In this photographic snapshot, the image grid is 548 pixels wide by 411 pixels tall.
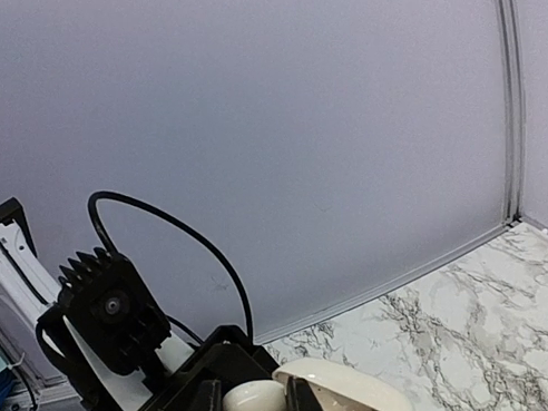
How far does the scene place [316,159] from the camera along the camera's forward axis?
0.562 metres

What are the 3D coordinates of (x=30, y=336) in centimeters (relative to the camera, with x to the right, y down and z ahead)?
(-40.5, 22.3, 52.9)

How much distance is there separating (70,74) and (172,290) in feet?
1.130

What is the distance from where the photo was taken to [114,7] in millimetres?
404

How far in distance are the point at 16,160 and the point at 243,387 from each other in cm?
49.2

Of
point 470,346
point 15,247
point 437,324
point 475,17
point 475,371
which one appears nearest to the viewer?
point 15,247

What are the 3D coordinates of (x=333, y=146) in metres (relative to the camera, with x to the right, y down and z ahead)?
(0.089, -0.087, 0.564)

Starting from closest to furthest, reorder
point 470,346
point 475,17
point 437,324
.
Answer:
point 470,346
point 437,324
point 475,17

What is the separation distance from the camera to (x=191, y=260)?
55.5 cm

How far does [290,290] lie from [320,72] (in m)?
0.345

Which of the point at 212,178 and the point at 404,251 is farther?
the point at 404,251

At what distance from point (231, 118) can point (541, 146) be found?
587 mm

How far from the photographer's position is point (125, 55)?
1.413 feet

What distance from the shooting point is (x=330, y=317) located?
61.0cm

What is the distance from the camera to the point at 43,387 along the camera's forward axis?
55.6cm

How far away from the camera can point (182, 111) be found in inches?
18.86

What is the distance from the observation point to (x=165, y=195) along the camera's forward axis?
510 millimetres

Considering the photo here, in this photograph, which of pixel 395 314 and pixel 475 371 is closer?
pixel 475 371

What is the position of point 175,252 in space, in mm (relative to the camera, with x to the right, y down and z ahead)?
(-143, 68, 544)

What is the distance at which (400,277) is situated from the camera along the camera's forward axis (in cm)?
68.2

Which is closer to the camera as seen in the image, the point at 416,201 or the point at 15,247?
the point at 15,247

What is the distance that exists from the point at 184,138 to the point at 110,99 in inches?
4.34

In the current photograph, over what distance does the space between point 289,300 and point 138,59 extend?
0.439 meters
